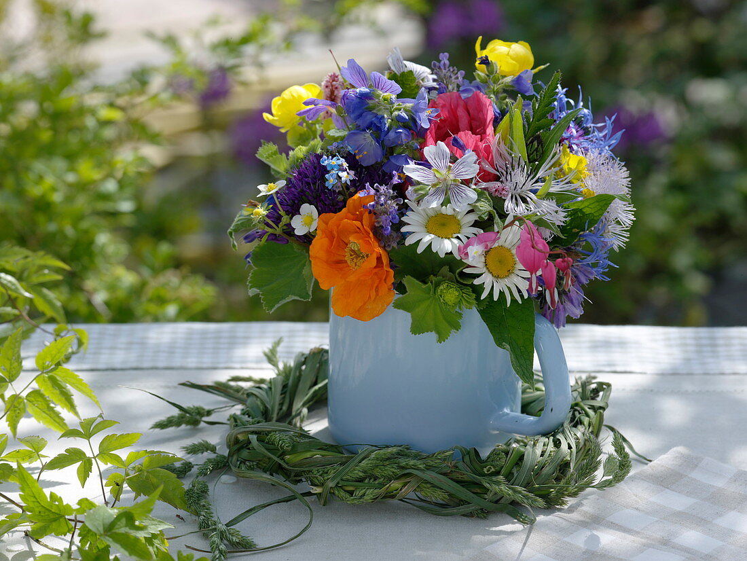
please estimate depth for the flower bouquet
Give it in centimetres. Leave out the unit. 52.3
From this vantage point, how far off is the mug handle? Give it in centimetres. Leave out the unit. 55.7
Estimate the camera's range to the light blue enamel mug. Give it in centimetres. Leave out the unit. 57.0
Estimate the camera's range to the orange poppy flower @ (352,262). Give it in centimetres. Leave out the unit. 53.5
Straight-line distance, the mug handle @ (551,387) to the light blue enamel mug @ (435,384)? Give it in centimetres. Leave out the unit. 5.6
